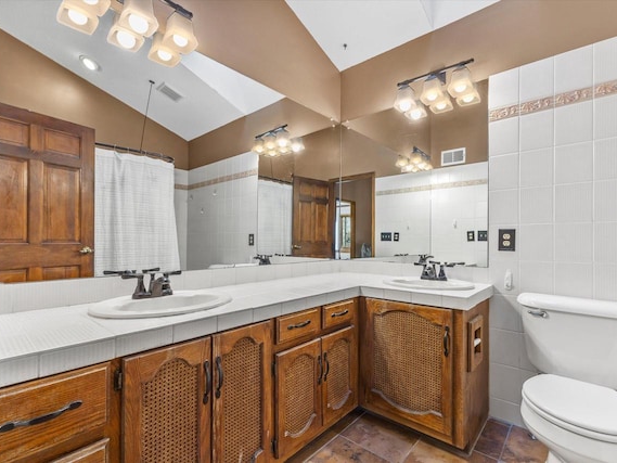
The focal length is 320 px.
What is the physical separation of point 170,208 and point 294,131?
1.22 m

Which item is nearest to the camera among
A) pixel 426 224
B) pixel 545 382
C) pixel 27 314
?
pixel 27 314

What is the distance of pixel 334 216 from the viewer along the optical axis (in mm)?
2821

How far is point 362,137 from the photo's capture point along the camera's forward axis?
9.18 feet

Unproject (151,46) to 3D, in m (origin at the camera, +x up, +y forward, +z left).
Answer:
(0.96, 1.68, 0.82)

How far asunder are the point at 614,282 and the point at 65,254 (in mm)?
2627

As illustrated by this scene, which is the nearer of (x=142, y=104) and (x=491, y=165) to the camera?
(x=142, y=104)

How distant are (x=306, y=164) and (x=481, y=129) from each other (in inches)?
50.7

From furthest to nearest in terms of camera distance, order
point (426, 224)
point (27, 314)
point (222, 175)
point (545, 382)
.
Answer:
point (426, 224)
point (222, 175)
point (545, 382)
point (27, 314)

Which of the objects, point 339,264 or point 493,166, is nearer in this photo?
point 493,166

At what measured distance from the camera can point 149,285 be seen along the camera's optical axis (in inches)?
60.1

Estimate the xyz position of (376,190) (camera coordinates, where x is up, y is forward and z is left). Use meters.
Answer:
(0.35, 2.73, -0.58)

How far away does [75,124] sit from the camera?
1.41m

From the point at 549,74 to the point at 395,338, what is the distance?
177cm

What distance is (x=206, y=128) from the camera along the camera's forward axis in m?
1.90

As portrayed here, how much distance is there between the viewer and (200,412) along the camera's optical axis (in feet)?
3.89

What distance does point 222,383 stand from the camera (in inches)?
49.1

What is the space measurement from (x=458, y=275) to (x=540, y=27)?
1575 millimetres

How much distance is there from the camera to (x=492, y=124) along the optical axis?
2019 mm

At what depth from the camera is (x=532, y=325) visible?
170 centimetres

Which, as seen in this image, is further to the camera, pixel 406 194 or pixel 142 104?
pixel 406 194

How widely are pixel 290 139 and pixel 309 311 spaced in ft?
4.70

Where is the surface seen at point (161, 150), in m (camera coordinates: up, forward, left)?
(0.43, 1.70, 0.77)
